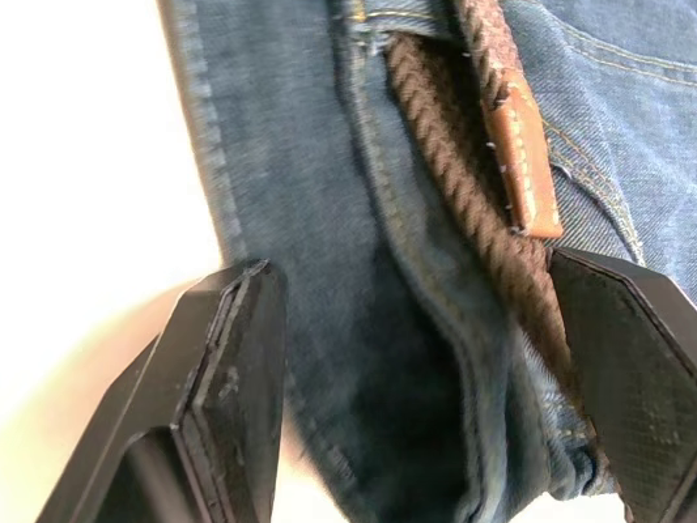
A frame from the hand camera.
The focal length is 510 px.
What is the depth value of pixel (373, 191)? About 10.6 cm.
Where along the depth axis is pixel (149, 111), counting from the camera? About 10.0 cm.
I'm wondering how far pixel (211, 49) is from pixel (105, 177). About 3.2 cm.
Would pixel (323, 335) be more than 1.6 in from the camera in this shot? Yes.
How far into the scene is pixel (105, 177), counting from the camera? About 9.6 cm.
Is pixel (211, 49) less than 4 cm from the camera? No.
